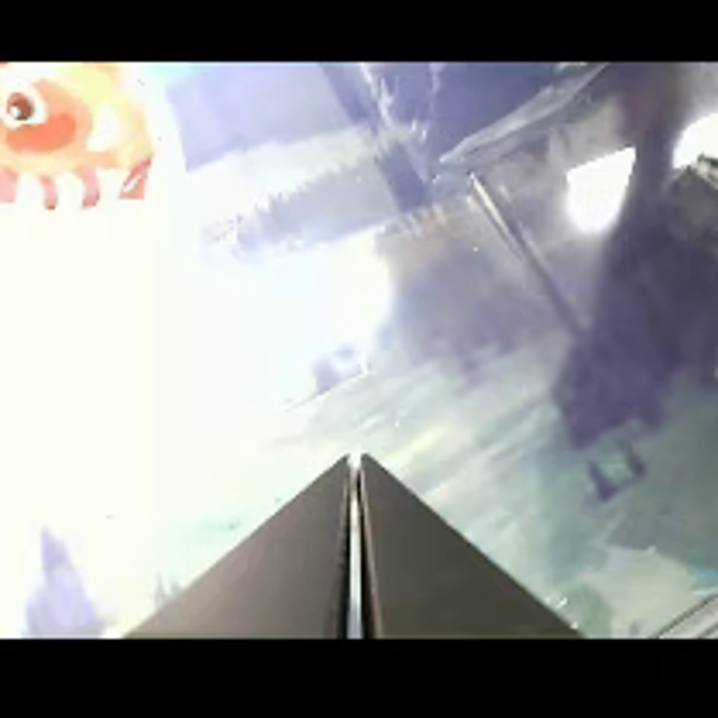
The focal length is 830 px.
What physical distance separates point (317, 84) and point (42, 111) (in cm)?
20.7

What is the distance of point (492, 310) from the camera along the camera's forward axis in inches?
24.00

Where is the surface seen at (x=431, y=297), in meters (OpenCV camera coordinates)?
(0.052, -0.045, 0.600)

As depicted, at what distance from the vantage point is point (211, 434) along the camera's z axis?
0.522 meters

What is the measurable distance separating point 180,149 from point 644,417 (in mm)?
387

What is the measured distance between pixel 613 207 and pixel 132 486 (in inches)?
16.99

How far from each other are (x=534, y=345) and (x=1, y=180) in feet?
1.264

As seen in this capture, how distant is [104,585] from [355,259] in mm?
278

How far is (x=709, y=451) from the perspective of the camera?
0.615m

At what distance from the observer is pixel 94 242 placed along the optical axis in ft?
1.782

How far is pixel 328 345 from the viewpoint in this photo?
56.5 cm

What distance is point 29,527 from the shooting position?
47.5 cm

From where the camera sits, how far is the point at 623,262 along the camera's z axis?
654 millimetres

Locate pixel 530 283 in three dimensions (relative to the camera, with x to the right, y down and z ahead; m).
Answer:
(0.129, -0.057, 0.626)

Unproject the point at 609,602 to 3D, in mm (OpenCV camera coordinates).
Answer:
(166, 162, 551)

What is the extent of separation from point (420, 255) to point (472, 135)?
121 mm

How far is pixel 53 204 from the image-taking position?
54.2 centimetres

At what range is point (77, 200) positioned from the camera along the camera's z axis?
0.548m
